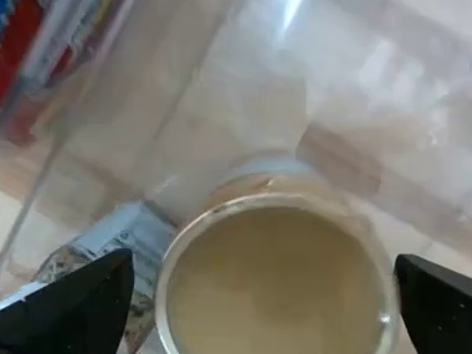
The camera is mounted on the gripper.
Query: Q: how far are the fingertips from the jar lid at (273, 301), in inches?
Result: 0.4 in.
